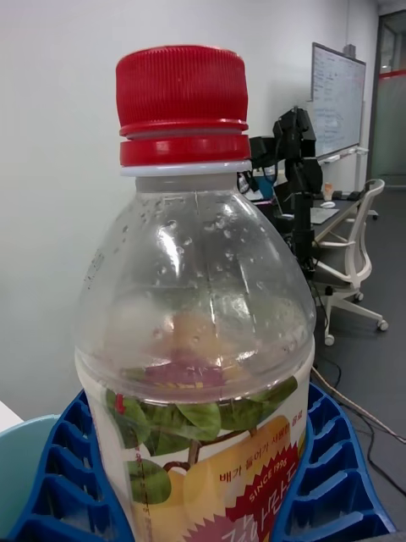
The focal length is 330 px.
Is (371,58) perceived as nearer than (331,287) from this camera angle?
No

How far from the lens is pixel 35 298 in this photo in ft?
4.538

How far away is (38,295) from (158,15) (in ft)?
4.897

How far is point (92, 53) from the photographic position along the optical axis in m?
1.403

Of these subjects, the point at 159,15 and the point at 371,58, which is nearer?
the point at 159,15

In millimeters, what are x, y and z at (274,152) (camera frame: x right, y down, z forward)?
(134, -218, 594)

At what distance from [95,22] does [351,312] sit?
88.73 inches

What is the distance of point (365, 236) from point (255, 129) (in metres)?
2.009

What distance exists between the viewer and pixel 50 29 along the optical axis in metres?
1.252

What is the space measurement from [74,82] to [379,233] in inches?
142.29

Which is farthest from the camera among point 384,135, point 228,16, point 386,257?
point 384,135

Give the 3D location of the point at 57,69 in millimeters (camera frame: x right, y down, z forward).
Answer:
(-559, -806, 1296)

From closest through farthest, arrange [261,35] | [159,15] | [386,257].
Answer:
[159,15] < [261,35] < [386,257]

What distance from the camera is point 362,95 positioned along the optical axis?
12.669 feet

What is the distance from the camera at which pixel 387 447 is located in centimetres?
136.8

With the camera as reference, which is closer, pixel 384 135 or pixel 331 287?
pixel 331 287

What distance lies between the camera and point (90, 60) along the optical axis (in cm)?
139.7

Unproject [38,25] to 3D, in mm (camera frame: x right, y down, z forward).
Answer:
(-596, -919, 1216)

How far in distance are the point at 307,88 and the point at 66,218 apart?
292.6cm

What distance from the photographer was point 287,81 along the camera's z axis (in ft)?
9.454

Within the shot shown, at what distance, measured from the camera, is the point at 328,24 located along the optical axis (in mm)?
3425

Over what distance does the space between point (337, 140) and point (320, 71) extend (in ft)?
2.716

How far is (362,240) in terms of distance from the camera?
2.029 meters
